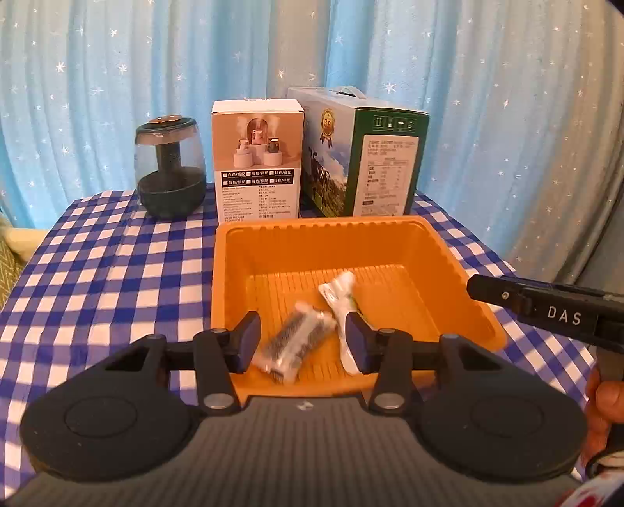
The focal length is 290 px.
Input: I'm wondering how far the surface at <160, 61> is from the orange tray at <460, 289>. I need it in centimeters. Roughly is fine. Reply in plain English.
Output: roughly 76 cm
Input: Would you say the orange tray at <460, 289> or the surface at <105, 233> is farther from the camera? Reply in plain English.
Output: The surface at <105, 233> is the more distant one.
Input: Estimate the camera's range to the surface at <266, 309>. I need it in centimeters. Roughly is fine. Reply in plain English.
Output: I'd say 32 cm.
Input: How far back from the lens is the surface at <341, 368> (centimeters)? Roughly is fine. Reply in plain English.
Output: Around 26 cm.
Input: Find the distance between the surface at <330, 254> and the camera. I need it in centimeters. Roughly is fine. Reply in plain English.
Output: 37 cm from the camera.
